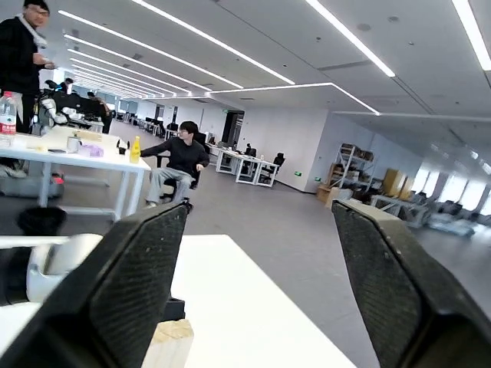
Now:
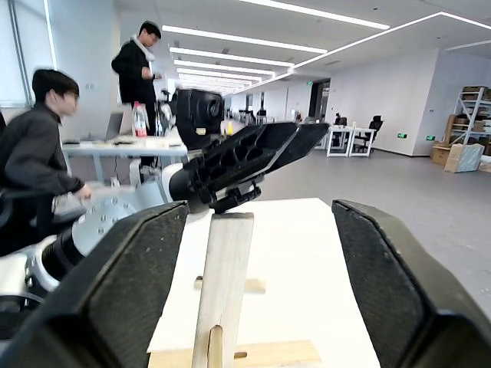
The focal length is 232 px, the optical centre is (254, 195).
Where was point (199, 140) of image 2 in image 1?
moved
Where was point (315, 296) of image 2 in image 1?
[224, 354]
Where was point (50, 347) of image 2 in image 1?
on the gripper
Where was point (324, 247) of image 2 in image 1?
[233, 292]
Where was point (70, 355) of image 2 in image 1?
on the gripper
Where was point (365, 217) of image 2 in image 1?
on the gripper
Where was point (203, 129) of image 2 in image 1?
hidden
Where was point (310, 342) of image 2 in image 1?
out of view
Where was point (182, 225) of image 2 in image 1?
on the gripper
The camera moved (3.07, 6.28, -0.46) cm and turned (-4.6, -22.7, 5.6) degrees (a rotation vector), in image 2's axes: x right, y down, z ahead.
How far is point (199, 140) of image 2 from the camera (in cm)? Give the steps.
In image 1: it moved, so can't triangulate
Depth ~ 19.2 cm
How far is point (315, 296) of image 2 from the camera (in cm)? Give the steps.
In image 1: (224, 354)
Lens distortion: small
Corrected for the turn = (224, 354) rotated by (4.6, 22.7, -5.6) degrees = (332, 331)
Shift in y = 331 - 296 = 35 px
Pixels from centre = 331 - 195 = 136 px
Depth = (focal length * move down - pixels from centre * move ahead) / shift = (232 * 6.28 - 136 * (-0.46)) / 35 = (1456.96 - (-62.56)) / 35 = 1519.52 / 35 = 43.4 cm
